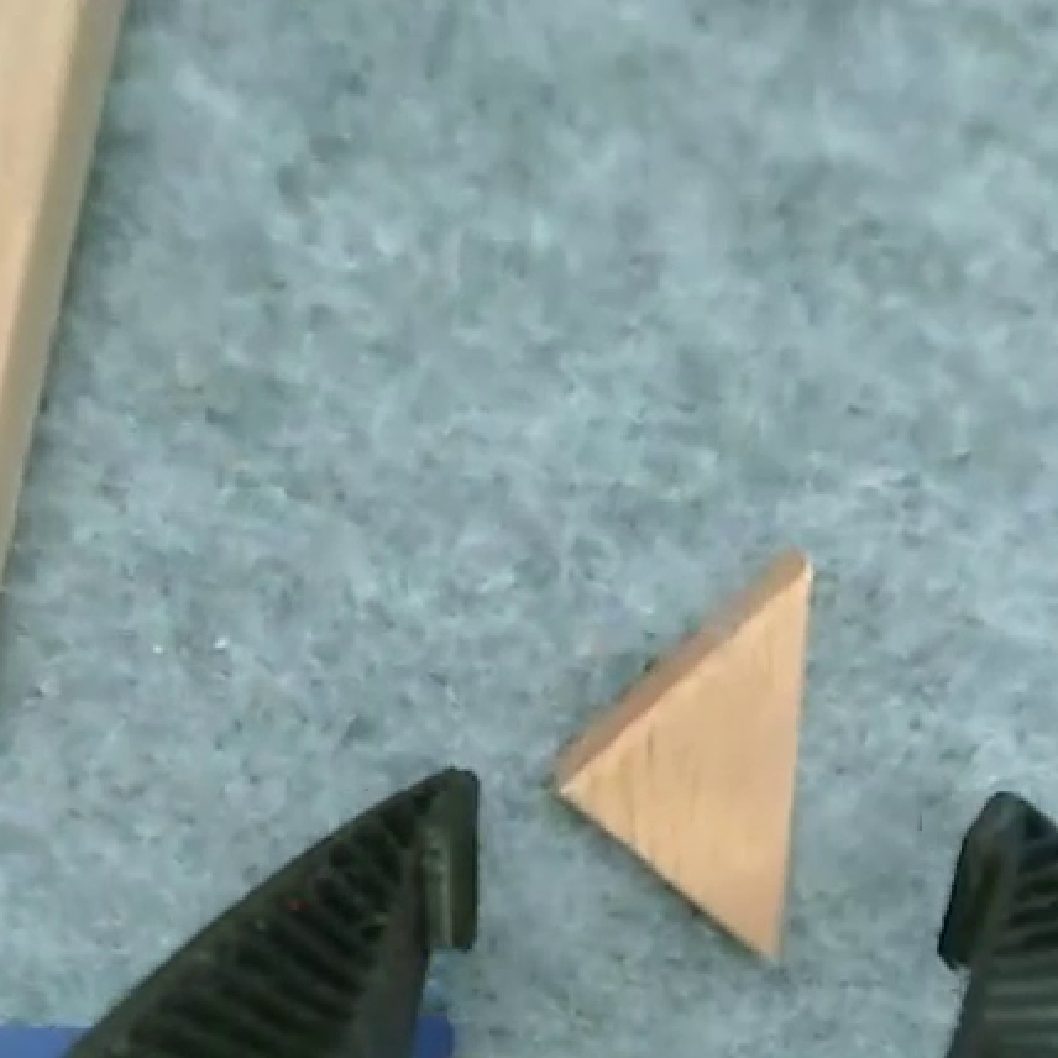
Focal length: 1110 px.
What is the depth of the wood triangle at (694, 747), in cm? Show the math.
Real span ≈ 2.4 cm
Opposite edges: (575, 737), (796, 756)
Apparent span = √((796 − 575)² + (756 − 737)²) = 222 px
Depth = focal length × real span ÷ apparent span = 1110 × 2.4 ÷ 222 = 12.0 cm
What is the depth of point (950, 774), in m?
0.126
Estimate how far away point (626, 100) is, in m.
0.102
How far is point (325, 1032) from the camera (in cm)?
8.8
